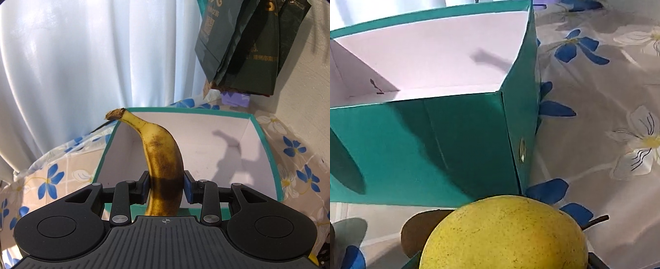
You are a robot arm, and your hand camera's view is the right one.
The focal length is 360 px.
Can you tell how far the empty teal box seen at <422, 145> is from the camera? Answer in millimetres. Answer in JSON.
=> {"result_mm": 252}
Camera-to-pixel <381, 220> range? Answer in millimetres. Answer in JSON.
=> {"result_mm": 307}
Compute the depth of pixel <398, 138> in camera coordinates. Answer in millimetres. Answer in JSON.
=> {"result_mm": 252}
What's the distance to pixel <659, 12> from the camera position? Answer in millimetres. Answer in JSON.
=> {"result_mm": 517}
What's the range from the camera to pixel <640, 16>? Answer in millimetres. Answer in JSON.
=> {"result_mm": 561}
Depth to pixel <400, 119>, please. Answer in millimetres. Answer in JSON.
=> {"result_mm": 241}
For this image, is the camera closer to pixel <656, 181> or not, when compared with pixel <470, 60>? Answer in JSON.
=> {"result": true}
